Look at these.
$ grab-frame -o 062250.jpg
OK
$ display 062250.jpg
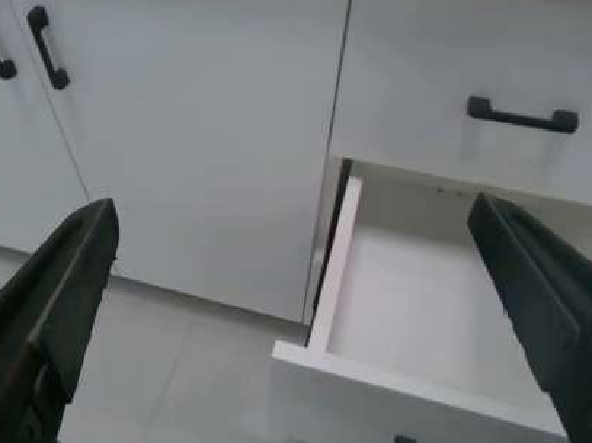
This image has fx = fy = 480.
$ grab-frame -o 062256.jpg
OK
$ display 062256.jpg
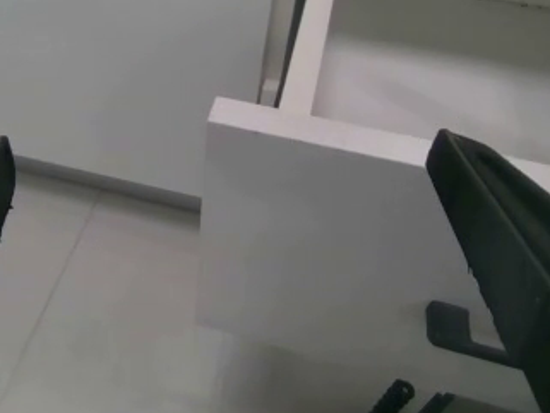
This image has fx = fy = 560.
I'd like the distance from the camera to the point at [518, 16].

Looks like 25.6 in.

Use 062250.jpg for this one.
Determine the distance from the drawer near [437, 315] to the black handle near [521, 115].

Roughly 11.7 in in a straight line.

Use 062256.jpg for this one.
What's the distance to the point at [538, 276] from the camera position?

Maybe 3.9 in.

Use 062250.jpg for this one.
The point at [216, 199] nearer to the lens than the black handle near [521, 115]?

nope

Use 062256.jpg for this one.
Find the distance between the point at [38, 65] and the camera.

Looks like 24.5 in.

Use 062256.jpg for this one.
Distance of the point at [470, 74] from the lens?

The camera is 22.9 in from the point at [470, 74].

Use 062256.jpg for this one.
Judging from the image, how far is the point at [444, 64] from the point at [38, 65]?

Close to 17.7 in.

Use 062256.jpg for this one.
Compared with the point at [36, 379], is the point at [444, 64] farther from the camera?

nope

